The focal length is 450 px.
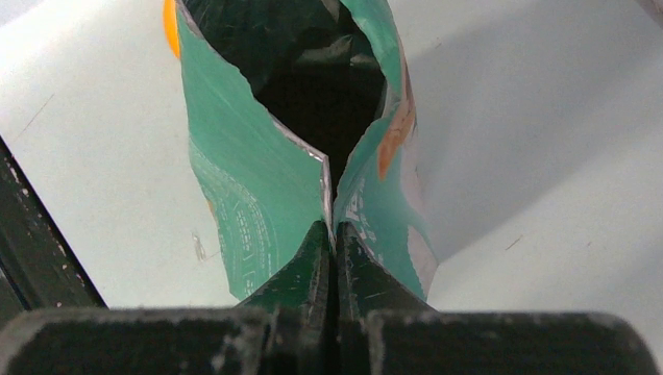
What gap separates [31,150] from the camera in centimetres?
49.9

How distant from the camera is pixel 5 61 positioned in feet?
1.691

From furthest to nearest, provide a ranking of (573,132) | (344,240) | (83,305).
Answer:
1. (573,132)
2. (83,305)
3. (344,240)

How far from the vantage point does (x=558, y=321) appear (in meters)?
0.034

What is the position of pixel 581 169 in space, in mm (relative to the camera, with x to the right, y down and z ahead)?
(283, -21, 503)

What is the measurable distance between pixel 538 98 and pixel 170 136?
424 mm

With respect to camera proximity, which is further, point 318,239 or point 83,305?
point 83,305

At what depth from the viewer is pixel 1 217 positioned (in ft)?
1.586

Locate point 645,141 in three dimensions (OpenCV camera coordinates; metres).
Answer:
(0.363, -0.054, 0.510)

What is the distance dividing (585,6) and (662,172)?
0.218m

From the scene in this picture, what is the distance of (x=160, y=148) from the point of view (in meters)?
0.501

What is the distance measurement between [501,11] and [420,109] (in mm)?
163

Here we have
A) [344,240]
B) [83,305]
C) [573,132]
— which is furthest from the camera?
[573,132]

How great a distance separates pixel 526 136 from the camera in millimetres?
508

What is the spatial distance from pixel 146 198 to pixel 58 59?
199mm

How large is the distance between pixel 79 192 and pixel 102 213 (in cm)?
3.6

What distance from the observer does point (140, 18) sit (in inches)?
20.71

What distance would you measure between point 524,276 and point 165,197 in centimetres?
40.0

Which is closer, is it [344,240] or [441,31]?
[344,240]

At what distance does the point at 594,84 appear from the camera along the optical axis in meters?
0.520

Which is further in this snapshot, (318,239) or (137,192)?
(137,192)

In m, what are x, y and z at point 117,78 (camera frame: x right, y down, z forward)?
(-0.247, -0.126, 0.514)

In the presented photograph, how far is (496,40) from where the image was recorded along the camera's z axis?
527 mm
